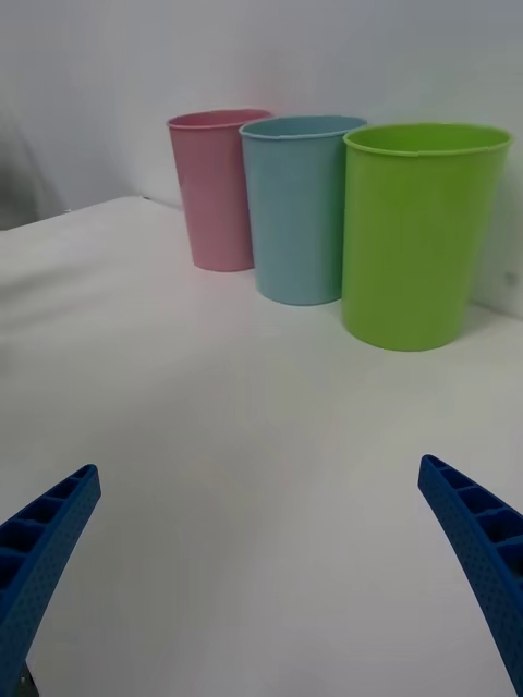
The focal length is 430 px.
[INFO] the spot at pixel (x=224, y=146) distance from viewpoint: 59 centimeters
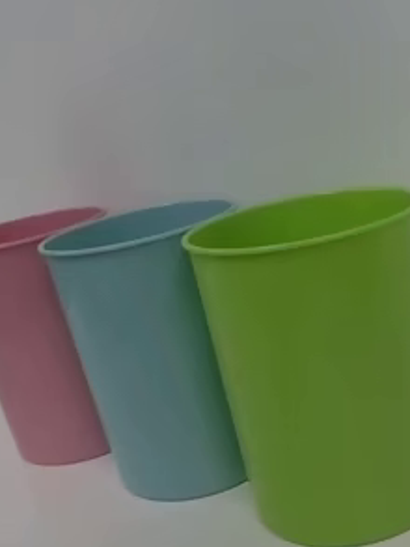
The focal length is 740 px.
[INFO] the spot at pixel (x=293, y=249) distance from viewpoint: 44 centimeters
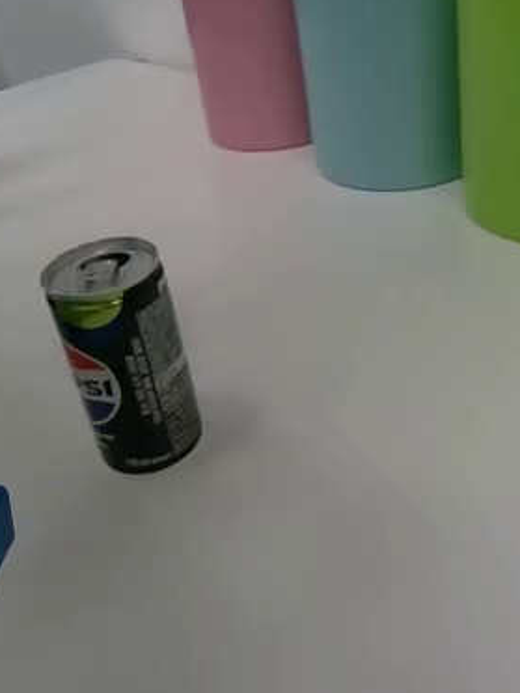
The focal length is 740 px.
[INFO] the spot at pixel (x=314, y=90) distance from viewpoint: 59 centimeters
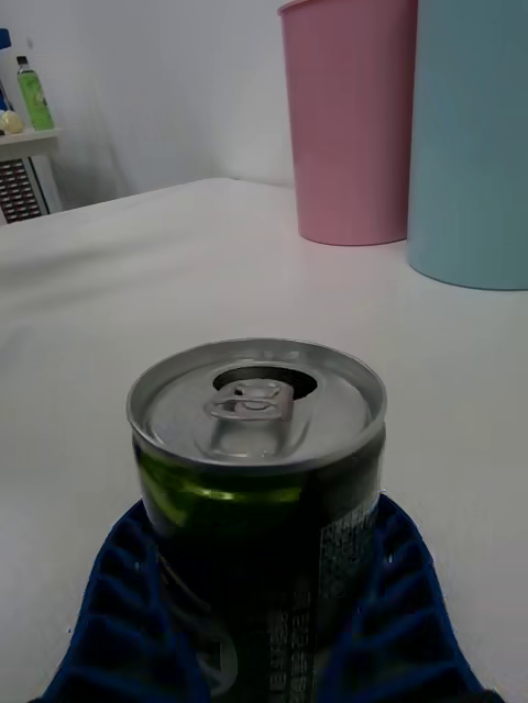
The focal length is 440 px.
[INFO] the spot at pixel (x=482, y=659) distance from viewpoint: 13 centimeters
